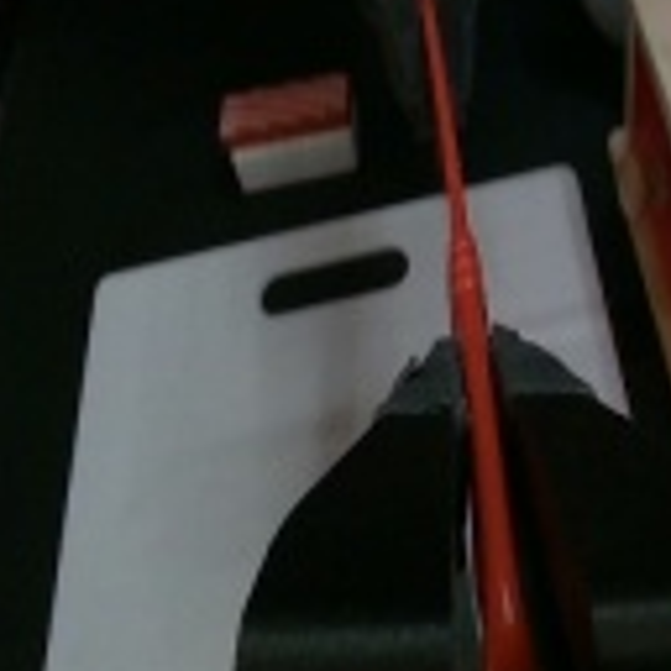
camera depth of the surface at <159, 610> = 0.380 m
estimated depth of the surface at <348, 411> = 0.404 m
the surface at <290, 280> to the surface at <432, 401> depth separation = 0.337 m
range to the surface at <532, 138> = 0.462 m
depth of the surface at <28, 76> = 0.593 m
